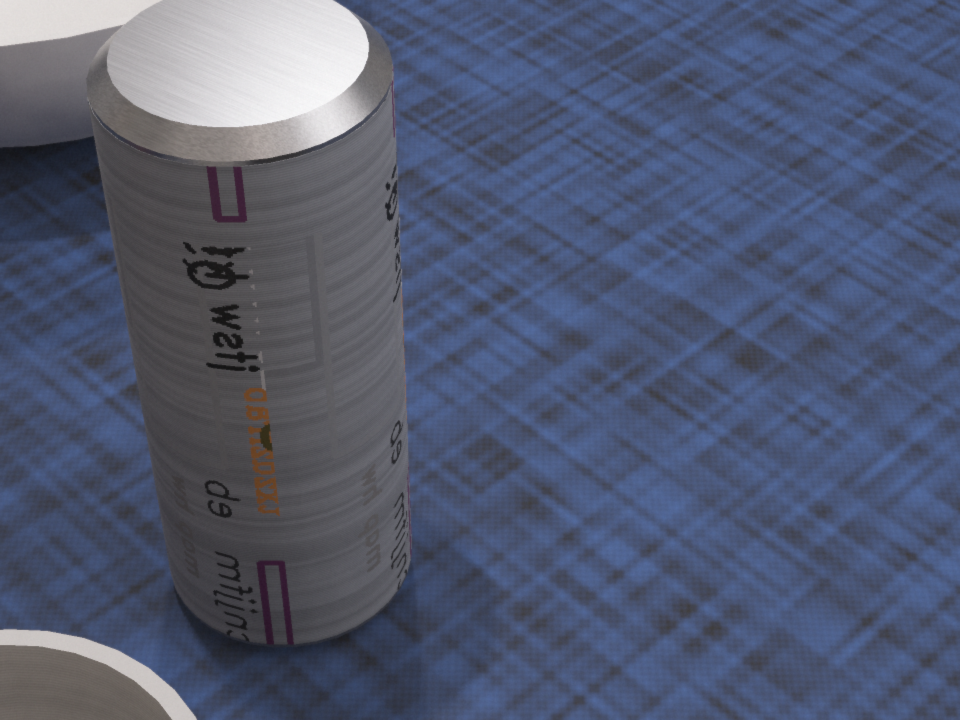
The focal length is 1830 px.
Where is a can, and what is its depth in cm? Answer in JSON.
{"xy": [263, 304], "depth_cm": 32.0}
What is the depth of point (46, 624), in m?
0.39
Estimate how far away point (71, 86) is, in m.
0.46
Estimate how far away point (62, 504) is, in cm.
42.0
